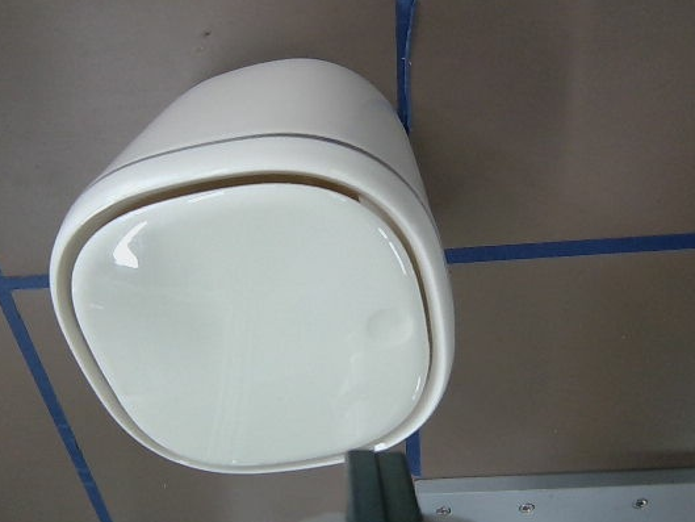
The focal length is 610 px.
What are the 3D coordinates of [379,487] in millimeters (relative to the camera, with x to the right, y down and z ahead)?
(7, 51, 136)

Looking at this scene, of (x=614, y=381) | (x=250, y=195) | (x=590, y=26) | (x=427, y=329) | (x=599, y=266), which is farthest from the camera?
(x=614, y=381)

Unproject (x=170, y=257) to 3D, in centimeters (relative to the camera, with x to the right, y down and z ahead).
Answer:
(-5.2, -0.1, 17.8)

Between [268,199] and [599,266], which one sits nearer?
[268,199]

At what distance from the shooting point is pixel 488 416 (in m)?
0.406

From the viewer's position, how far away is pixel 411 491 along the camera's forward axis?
13.5cm

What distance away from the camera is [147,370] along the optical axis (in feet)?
0.665

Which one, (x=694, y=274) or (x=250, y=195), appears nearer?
(x=250, y=195)

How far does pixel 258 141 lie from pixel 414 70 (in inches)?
5.59

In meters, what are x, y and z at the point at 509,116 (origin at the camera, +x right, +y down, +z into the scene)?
(0.078, -0.070, 0.297)

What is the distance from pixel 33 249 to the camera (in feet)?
1.120

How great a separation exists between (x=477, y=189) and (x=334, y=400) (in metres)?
0.156

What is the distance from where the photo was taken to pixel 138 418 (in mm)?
216

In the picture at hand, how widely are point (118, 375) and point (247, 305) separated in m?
0.056

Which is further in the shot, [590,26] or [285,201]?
[590,26]

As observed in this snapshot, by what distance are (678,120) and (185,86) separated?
0.785 feet

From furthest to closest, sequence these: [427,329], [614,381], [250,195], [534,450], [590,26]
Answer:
1. [534,450]
2. [614,381]
3. [590,26]
4. [427,329]
5. [250,195]

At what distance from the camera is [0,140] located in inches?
12.05

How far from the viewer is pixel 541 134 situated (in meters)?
0.302

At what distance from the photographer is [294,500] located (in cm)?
45.6

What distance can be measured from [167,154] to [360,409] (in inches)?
4.24

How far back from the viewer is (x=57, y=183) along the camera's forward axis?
319 mm

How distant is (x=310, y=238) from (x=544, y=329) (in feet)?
0.775
